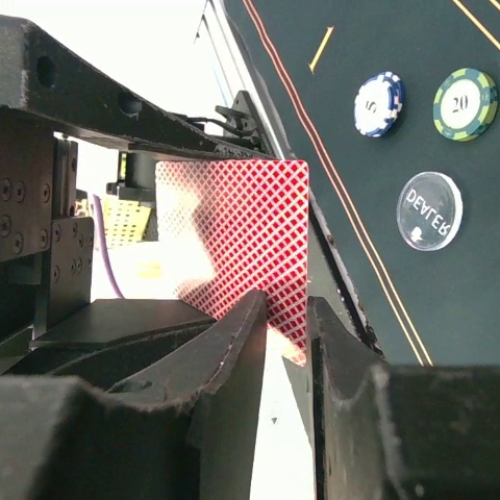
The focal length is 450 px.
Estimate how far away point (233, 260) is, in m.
0.161
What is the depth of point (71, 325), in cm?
16.2
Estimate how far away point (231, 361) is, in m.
0.088
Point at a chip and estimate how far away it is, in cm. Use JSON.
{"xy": [465, 103], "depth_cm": 25.4}
